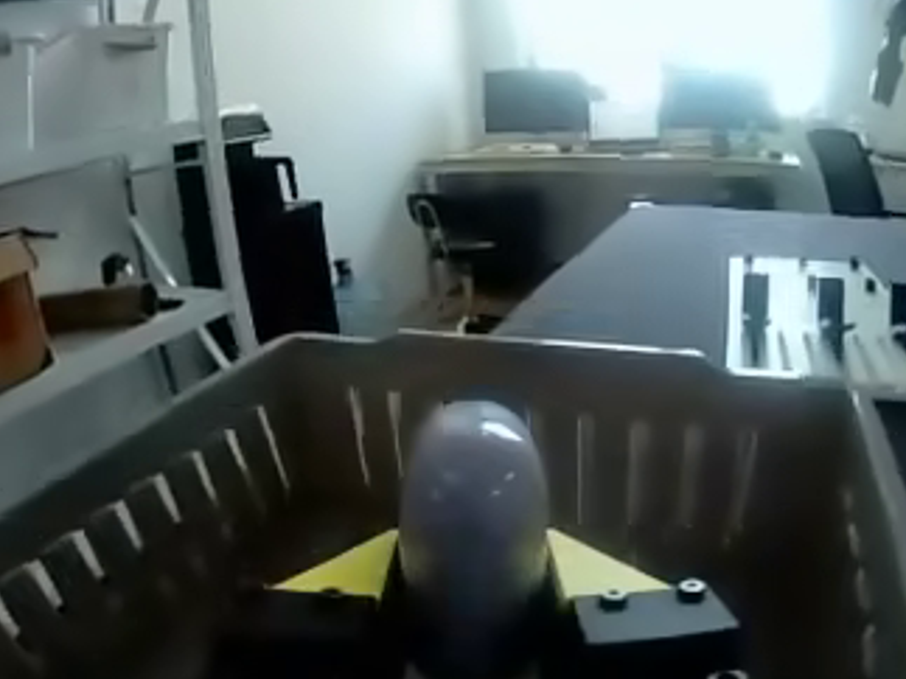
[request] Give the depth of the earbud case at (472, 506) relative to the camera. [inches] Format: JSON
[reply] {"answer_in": 3.6}
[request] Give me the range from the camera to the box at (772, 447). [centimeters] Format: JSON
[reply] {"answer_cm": 18.5}
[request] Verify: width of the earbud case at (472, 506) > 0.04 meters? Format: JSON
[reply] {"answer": false}
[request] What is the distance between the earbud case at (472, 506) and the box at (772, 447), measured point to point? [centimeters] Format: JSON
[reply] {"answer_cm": 14.3}
